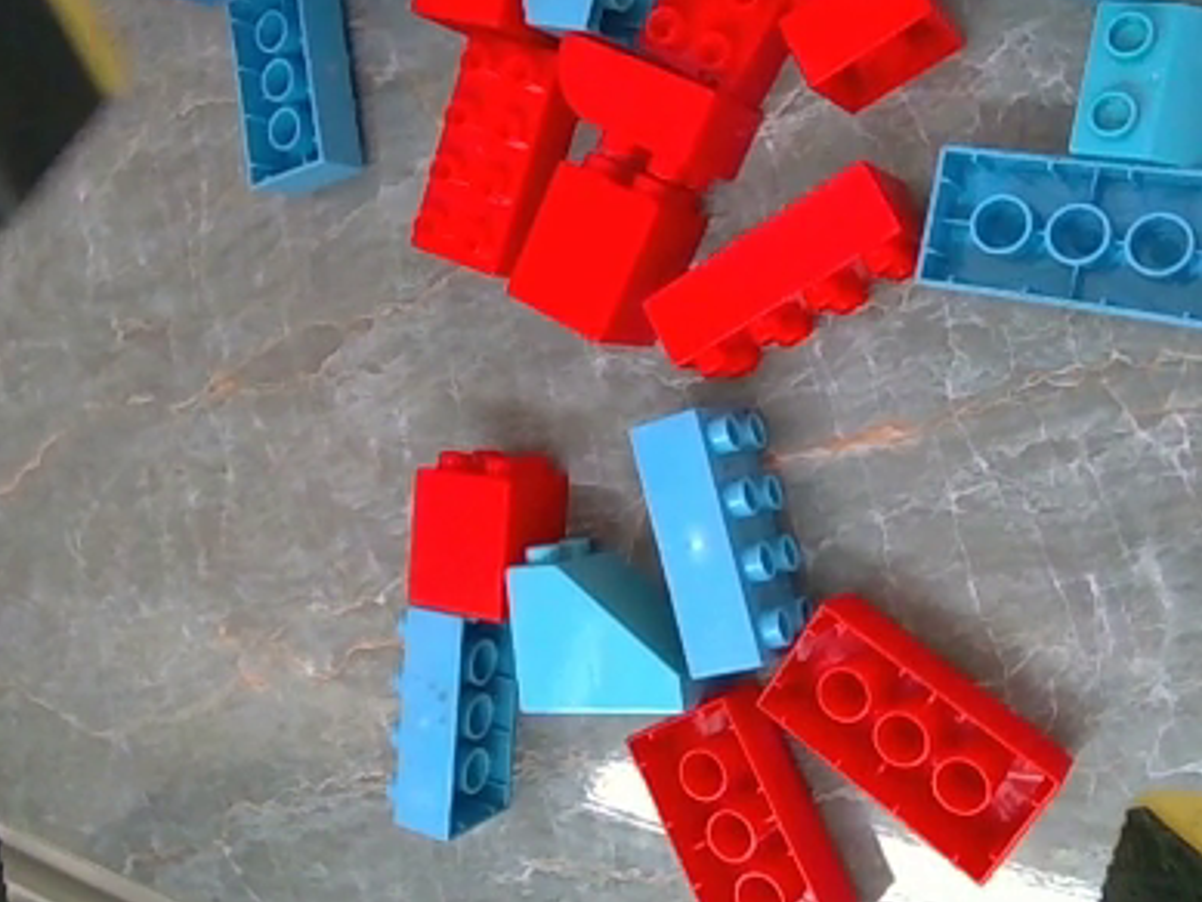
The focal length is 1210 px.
Were the red lego at x=860, y=693 exchanged with an item placed at the very middle of the picture, in which direction, right or left, would the item be carried? Answer: right
Turn the image a quarter turn anticlockwise: which of the red lego at x=860, y=693 or the light blue brick at x=730, y=554 is then nearer the left-hand edge? Answer: the light blue brick
